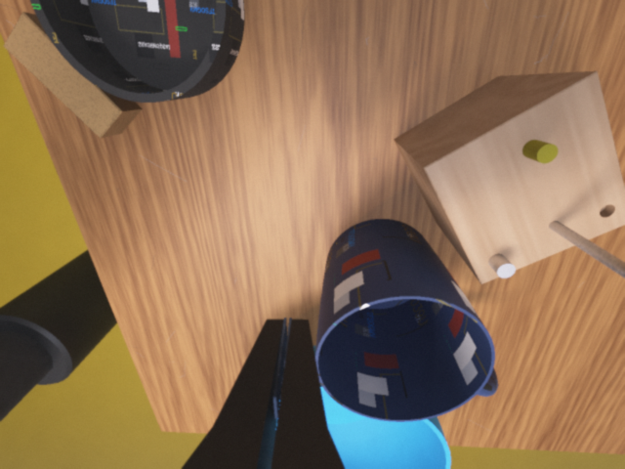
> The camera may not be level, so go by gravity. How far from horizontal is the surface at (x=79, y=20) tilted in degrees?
89
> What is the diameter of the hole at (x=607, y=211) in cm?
0.6
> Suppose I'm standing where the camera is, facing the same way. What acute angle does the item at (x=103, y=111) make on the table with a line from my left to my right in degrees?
50
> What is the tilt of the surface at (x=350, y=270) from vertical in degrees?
1
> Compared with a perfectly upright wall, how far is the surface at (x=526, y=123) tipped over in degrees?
90
